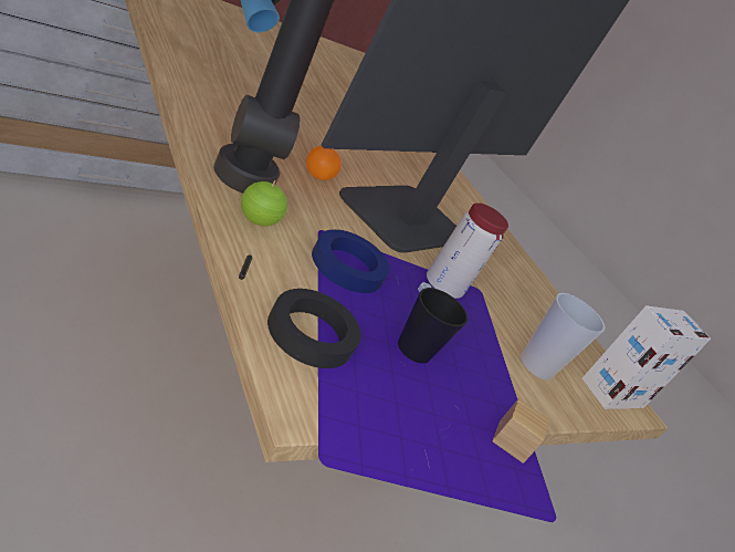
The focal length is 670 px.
Operator: How far into the scene is pixel [543, 340], counting from the camera?
Robot: Relative to the camera, pixel [543, 340] sits at a depth of 37.8in.
Operator: Please report the distance between the lens and the cup located at [255, 3].
Robot: The depth of the cup located at [255, 3] is 51.0in.
Operator: Please compare the jar located at [468, 250] and pixel [512, 522] and say which is nearer to the camera.
Robot: In this photo, of the jar located at [468, 250] and pixel [512, 522], the one closer to the camera is the jar located at [468, 250].
Operator: Guess how far the monitor located at [462, 63] is from the lens.
Robot: The range from the camera to the monitor located at [462, 63] is 38.3in.
Operator: I need to know which of pixel [560, 10] and pixel [611, 331] is farther from the camera.
Robot: Depth comparison of pixel [560, 10] and pixel [611, 331]: the farther is pixel [611, 331].
Operator: How far is pixel [508, 488] from where the picture was taken?
Robot: The estimated depth of pixel [508, 488] from the camera is 30.2in.
Operator: i need the depth for pixel [426, 312]
Robot: Measured from the camera, pixel [426, 312] is 32.7in away.
Operator: Tell me the distance from the camera to pixel [293, 54].
Robot: By my estimate, pixel [293, 54] is 36.6in from the camera.
